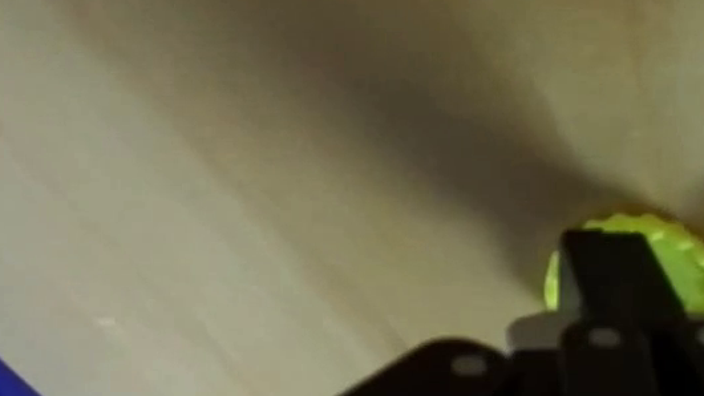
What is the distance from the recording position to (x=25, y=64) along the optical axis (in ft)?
0.587

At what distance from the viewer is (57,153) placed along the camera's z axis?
0.189m

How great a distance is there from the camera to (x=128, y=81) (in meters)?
0.176

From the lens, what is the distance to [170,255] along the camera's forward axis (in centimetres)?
19.8

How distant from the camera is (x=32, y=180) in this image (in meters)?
0.195

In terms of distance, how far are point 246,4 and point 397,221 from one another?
4.8cm

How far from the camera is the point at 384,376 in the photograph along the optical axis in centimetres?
11.9

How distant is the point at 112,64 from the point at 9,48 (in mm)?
19

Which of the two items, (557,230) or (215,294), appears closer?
(557,230)

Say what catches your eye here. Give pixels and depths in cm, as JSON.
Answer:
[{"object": "yellow circle", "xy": [694, 265], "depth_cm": 16.6}]

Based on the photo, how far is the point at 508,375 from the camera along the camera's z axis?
12.0 cm

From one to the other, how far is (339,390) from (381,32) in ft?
0.282

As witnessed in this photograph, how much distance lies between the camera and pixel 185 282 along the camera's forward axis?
0.202 meters

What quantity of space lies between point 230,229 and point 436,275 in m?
0.041

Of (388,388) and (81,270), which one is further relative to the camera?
(81,270)

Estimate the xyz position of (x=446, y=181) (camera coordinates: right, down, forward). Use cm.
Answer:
(1.7, -0.3, 17.3)

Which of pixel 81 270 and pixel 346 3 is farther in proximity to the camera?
pixel 81 270

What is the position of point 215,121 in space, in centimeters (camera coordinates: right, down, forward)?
(-2.4, -1.4, 17.7)
